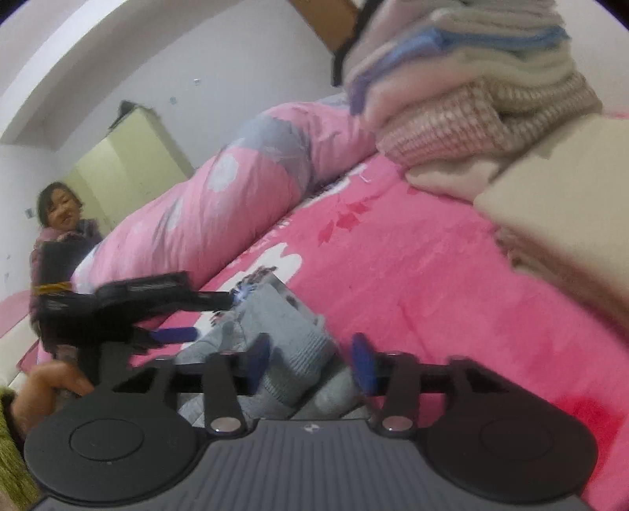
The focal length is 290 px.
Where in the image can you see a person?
(59,219)

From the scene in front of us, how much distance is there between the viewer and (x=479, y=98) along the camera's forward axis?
18.2 cm

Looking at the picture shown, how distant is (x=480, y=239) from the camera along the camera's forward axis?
0.704ft

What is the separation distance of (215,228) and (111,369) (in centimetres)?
47.2

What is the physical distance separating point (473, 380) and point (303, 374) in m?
0.090

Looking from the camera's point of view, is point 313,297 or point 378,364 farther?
point 313,297

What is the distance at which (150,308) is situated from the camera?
203 millimetres

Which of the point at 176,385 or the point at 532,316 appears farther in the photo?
the point at 532,316

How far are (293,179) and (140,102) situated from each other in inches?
91.93

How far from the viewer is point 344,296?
0.915ft

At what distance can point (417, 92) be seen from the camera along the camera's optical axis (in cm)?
23.5

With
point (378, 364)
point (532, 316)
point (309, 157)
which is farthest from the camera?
point (309, 157)

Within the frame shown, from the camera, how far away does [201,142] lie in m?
2.215

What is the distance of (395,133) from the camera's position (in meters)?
0.347

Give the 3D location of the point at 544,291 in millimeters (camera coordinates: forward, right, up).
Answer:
(130, 135, -12)

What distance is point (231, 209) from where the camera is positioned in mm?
628

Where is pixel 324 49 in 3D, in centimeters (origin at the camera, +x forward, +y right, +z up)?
(213.5, 11.5, 204.5)

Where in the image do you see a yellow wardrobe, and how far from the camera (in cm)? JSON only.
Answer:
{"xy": [130, 157], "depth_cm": 178.3}

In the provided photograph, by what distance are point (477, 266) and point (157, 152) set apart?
88.98 inches
